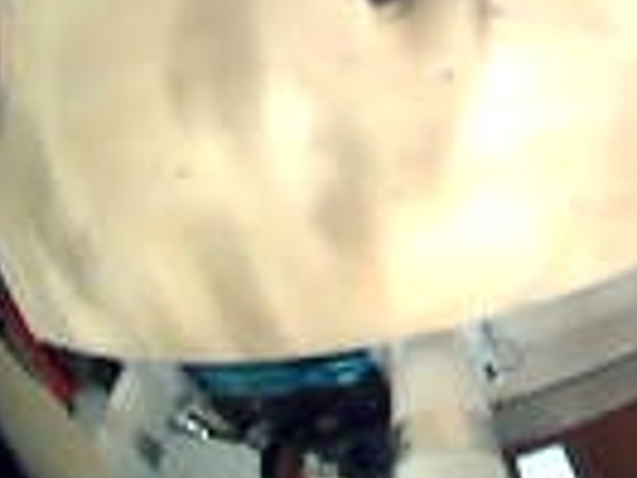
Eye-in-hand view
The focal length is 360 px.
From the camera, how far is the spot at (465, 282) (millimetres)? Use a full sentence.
The camera is separated from the spot at (465, 282) by 335 millimetres.
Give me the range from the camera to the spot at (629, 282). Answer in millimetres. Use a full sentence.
Looking through the camera, the spot at (629, 282) is about 1158 millimetres away.
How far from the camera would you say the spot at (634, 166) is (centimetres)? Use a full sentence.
The distance between the lens and the spot at (634, 166) is 23.1 centimetres.
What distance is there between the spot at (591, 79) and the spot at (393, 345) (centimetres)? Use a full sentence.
The spot at (591, 79) and the spot at (393, 345) are 35.6 centimetres apart.
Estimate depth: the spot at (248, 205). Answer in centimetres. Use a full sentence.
The distance from the camera to the spot at (248, 205) is 35.0 centimetres.
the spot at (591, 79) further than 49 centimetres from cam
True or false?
False
